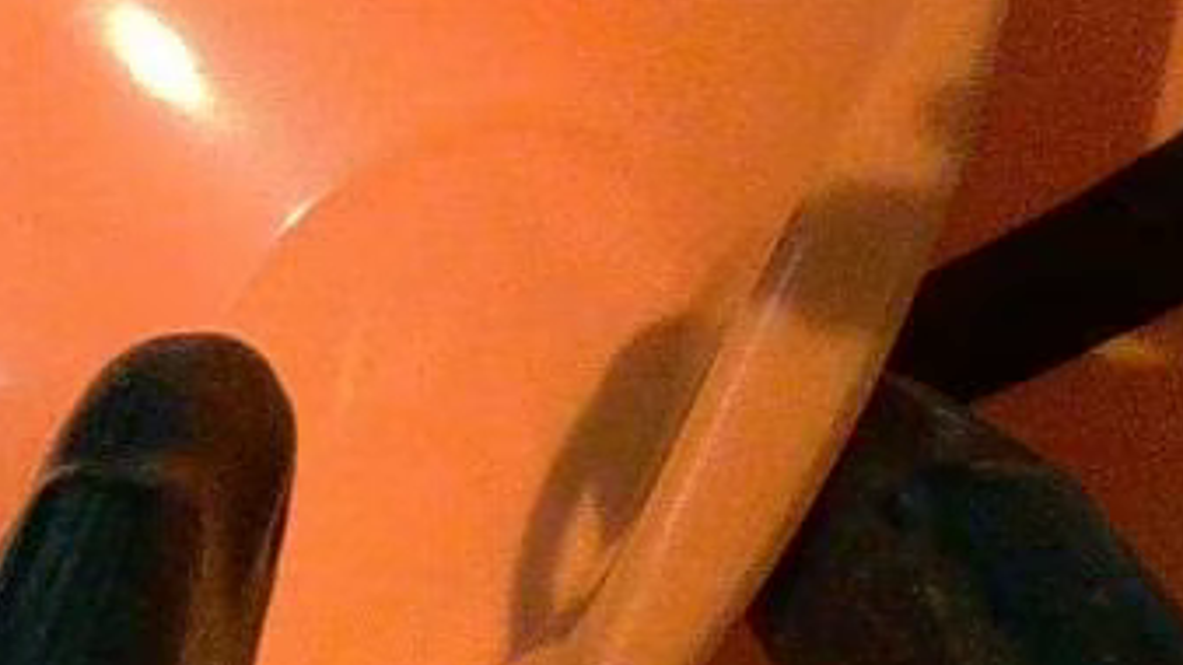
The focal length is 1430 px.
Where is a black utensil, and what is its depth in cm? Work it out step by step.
Position in the image: (1107, 239)
Endpoints: (1078, 195), (1151, 323)
Size in pixels = √((1151 - 1078)² + (323 - 195)²) = 147 px
True size ≈ 1.2 cm
Depth = focal length · true size / size in pixels = 1430 · 1.2 / 147 = 11.7 cm
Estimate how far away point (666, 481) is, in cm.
7.8
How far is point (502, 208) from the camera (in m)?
0.18
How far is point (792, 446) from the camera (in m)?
0.07
